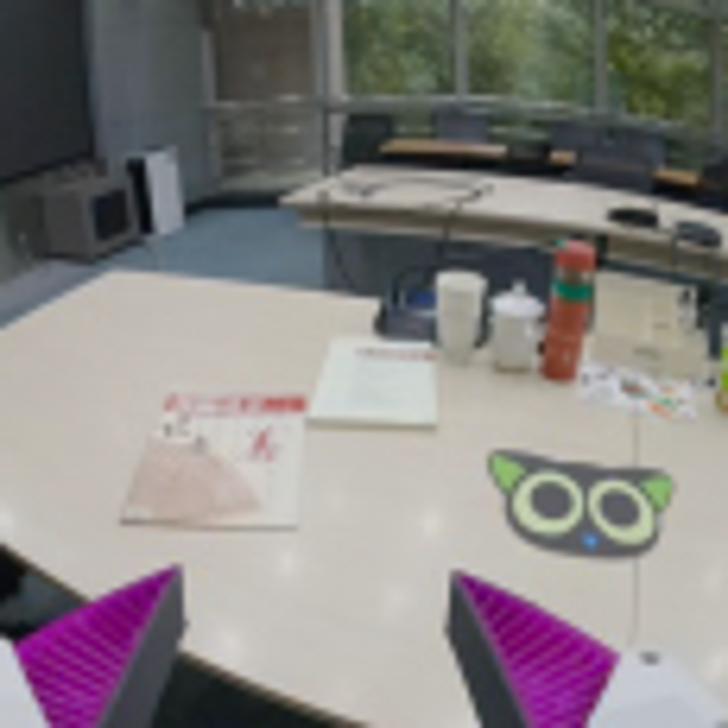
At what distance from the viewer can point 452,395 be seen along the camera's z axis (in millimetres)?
836

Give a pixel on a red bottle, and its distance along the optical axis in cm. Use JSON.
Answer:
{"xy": [572, 313], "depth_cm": 82.0}

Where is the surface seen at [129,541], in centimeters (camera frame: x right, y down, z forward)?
(-26.2, 20.1, 56.4)

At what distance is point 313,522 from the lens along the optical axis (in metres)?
0.602

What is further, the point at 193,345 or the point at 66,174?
the point at 66,174

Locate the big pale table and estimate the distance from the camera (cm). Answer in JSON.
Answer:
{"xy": [307, 522], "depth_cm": 60.2}

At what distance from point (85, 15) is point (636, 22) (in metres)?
5.015

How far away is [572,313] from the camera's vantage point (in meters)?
0.820

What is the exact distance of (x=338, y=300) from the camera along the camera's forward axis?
1.179 metres

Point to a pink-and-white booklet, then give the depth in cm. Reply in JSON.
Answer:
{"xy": [224, 452], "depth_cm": 71.0}

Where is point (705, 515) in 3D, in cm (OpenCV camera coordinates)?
(43.4, 18.6, 57.7)

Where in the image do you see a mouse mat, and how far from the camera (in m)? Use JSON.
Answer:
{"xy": [579, 496], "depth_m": 0.628}

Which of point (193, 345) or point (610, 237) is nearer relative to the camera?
point (193, 345)

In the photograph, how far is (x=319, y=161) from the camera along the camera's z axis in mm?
5327

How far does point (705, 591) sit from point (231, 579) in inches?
20.18

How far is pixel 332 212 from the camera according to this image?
2154mm

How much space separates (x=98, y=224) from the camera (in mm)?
3958

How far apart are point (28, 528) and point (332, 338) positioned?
0.623 metres

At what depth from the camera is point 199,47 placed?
4.768 metres

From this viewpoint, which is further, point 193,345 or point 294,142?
point 294,142

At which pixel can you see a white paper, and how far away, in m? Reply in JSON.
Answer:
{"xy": [376, 382], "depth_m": 0.856}

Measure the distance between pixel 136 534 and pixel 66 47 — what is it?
4.807 meters
